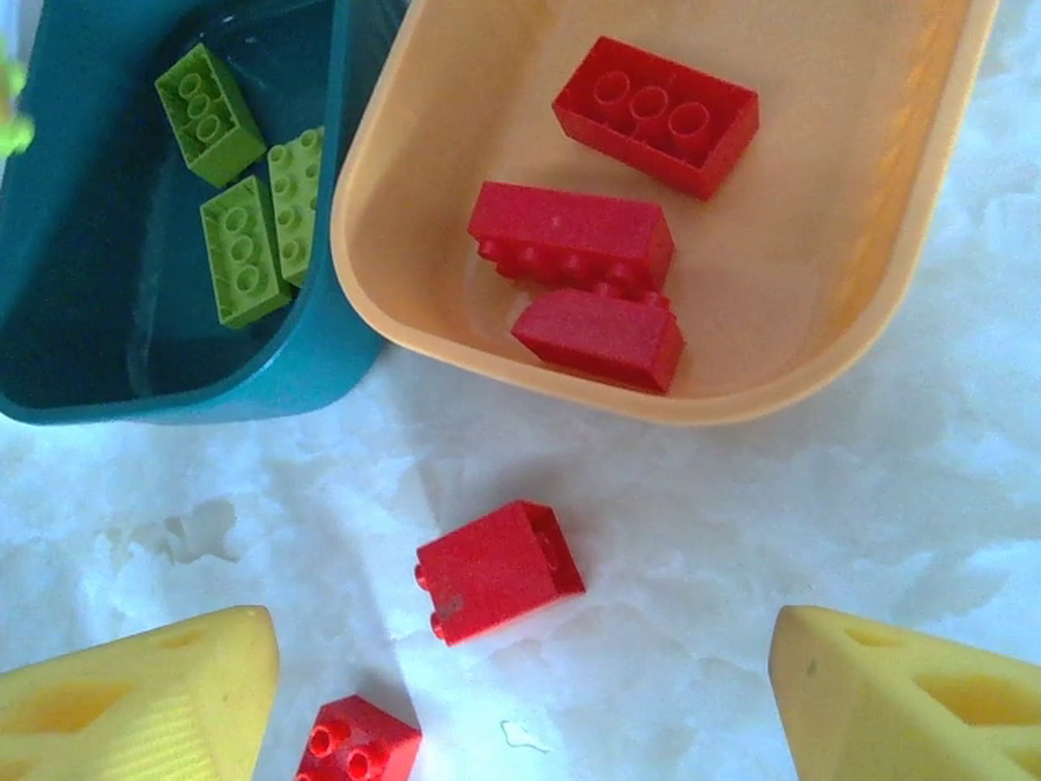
**Question:** How much does the red lego located at (677, 122) measure along its longest side (centimeters)? No need to be exact. Digits only.
**Answer:** 7

**Question:** How far away from the viewer does the red lego located at (677, 122) sit (centimeters)? No need to be exact. Digits only.
**Answer:** 21

